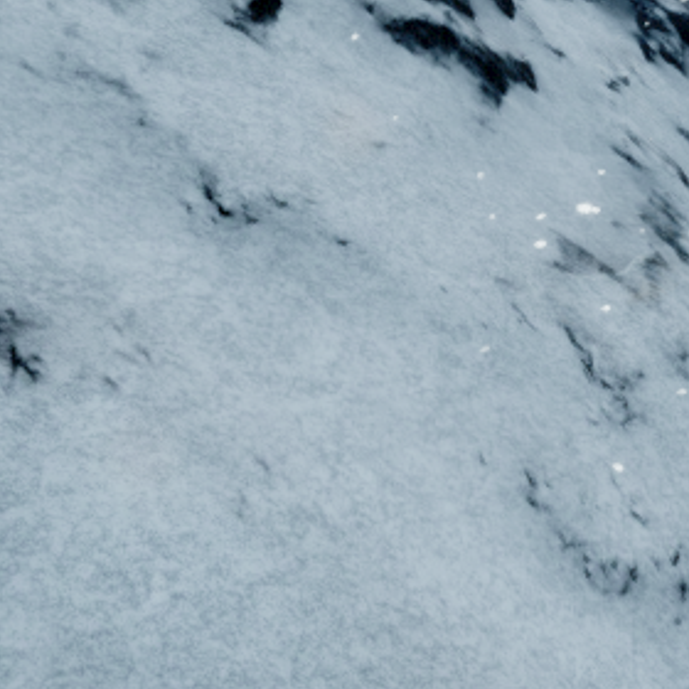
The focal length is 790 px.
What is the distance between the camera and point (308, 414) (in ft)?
13.0

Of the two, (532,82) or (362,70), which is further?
(532,82)

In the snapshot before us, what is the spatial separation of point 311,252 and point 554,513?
2014mm

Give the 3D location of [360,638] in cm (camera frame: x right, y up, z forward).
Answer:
(4, -118, 336)

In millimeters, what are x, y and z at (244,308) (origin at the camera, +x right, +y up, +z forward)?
(-544, 204, 4109)

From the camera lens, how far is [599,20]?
12.8m

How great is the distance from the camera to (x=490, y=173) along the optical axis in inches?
276

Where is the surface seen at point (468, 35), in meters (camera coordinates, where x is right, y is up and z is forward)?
(1.29, 3.33, 8.32)

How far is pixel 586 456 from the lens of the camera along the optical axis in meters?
5.13

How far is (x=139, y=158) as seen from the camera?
13.9 ft

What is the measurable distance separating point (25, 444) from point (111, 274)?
1.10 metres

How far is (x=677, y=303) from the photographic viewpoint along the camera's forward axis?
24.3ft

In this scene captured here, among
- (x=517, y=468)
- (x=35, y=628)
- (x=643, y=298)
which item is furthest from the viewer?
(x=643, y=298)

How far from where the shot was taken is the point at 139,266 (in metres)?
3.82

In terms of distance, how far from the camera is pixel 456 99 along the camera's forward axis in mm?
7454

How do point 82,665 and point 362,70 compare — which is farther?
point 362,70

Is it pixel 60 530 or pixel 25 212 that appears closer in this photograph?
pixel 60 530

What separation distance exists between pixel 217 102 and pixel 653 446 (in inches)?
147

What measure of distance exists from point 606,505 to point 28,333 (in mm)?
3503

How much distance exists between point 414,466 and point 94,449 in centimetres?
180

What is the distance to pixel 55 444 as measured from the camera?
293 centimetres

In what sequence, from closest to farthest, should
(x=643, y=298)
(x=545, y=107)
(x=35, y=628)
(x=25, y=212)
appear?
(x=35, y=628) < (x=25, y=212) < (x=643, y=298) < (x=545, y=107)

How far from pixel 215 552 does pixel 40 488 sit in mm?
738
